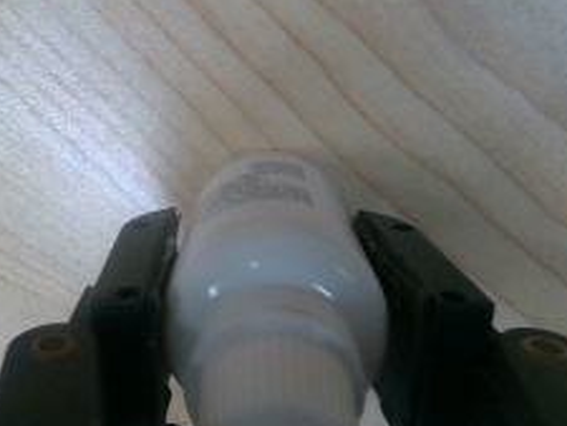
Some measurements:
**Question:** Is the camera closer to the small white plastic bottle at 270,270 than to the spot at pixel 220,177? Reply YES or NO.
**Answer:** YES

